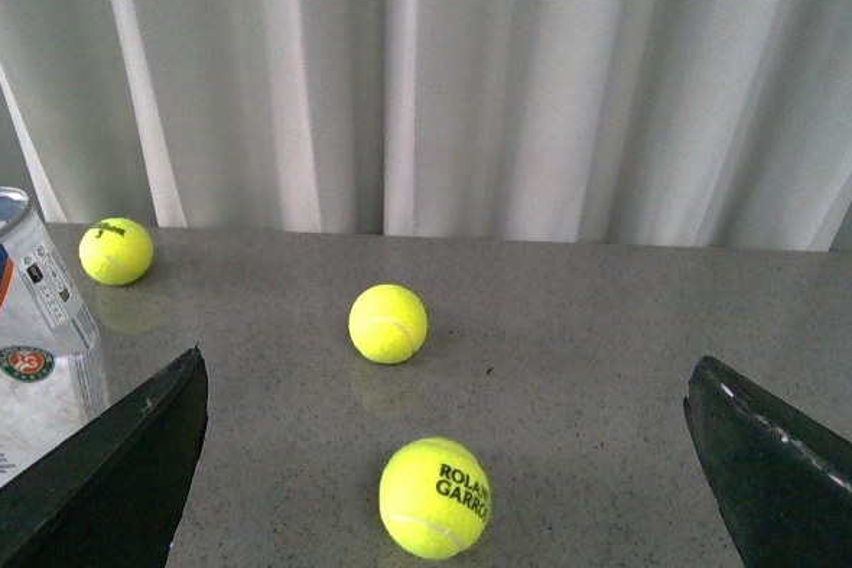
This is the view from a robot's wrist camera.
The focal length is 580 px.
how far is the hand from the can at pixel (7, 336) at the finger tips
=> 9.2 in.
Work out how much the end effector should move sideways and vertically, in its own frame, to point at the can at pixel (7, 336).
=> 7.0 in to the left; 3.7 in down.
